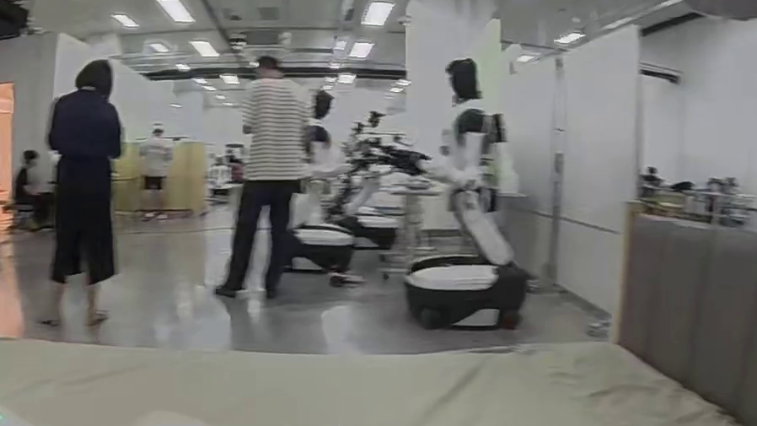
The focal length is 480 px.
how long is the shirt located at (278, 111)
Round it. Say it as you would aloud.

Sixty-eight centimetres.

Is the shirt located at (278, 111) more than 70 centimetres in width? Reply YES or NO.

NO.

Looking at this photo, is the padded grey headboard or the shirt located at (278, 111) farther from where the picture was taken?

The shirt.

